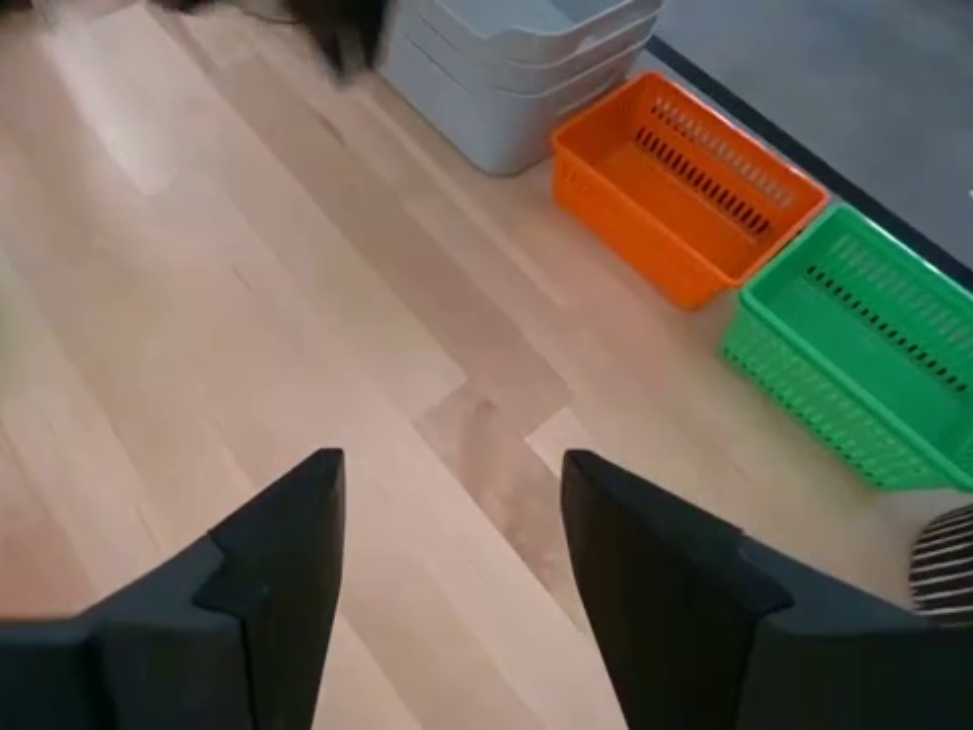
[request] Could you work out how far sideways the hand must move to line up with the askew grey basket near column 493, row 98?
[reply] I'd say 47 millimeters right.
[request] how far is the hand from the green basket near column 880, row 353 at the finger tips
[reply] Something like 432 millimeters.
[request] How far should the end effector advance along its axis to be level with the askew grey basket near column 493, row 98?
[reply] 369 millimeters in the pointing direction.
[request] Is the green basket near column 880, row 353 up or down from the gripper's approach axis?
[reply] You'd move down.
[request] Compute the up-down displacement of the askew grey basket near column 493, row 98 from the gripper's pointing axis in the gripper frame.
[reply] Move 68 millimeters up.
